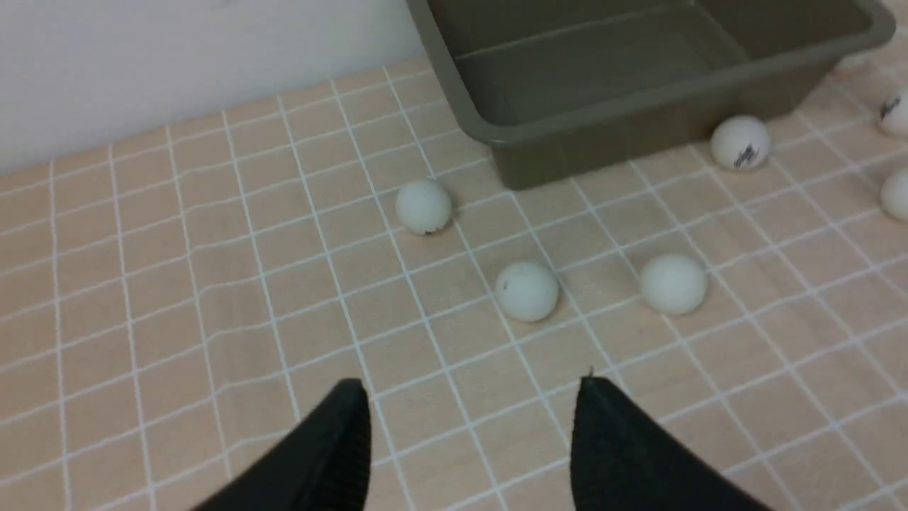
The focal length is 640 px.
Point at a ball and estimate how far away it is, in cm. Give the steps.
Location: (528, 281)
Edges: (494, 291), (558, 291)
Size in pixels = 558 − 494 = 64 px
Physical size ≈ 4.0 cm
Depth = focal length × physical size / size in pixels = 640 × 4.0 / 64 = 40.0 cm
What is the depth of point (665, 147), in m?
0.486
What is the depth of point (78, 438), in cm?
39.9
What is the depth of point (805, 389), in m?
0.382
